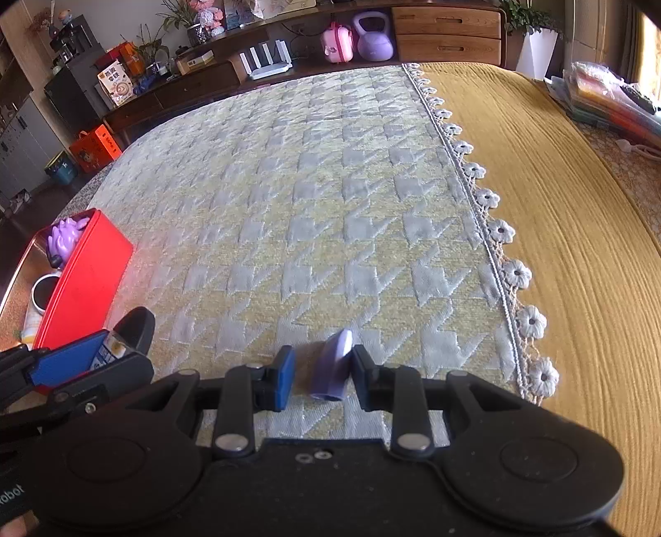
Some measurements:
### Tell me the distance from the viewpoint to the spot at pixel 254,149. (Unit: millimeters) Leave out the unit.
324

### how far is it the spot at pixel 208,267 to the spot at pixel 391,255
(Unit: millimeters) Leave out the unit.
141

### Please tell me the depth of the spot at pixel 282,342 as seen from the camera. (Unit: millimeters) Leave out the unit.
183

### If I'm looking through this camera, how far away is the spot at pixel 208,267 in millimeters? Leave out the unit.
234

